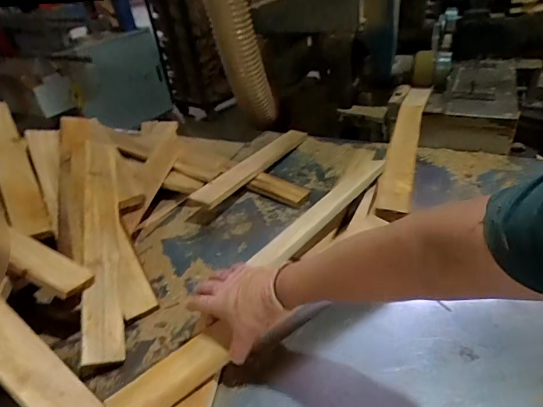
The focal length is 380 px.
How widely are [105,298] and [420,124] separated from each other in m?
0.952

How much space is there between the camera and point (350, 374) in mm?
555

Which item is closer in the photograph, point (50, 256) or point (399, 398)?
point (399, 398)

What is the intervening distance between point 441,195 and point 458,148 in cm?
24.6

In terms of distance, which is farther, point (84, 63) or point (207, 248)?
point (84, 63)

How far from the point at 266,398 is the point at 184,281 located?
0.320 meters

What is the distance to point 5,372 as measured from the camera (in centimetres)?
52.1

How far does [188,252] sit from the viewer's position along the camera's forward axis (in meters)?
0.856

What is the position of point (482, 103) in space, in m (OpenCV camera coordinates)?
(0.670, -0.319, 1.155)

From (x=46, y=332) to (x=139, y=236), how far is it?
0.290 metres

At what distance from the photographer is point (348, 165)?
3.806 feet

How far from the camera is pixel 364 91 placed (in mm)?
1516

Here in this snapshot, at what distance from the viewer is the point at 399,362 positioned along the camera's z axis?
568 mm

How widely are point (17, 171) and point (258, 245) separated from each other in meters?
0.534

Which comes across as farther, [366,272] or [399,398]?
[399,398]

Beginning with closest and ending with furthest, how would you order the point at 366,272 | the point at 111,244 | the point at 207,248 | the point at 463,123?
the point at 366,272
the point at 111,244
the point at 207,248
the point at 463,123

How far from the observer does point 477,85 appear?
1.253m

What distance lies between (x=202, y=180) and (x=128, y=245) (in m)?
0.294

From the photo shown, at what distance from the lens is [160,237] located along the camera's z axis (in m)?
0.929

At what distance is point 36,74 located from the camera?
2161mm

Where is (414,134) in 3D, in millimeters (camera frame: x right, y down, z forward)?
(436, -210, 1121)

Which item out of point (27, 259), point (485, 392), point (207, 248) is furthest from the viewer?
point (207, 248)

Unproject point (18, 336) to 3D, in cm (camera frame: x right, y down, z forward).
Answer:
(-34.4, 18.3, 54.8)
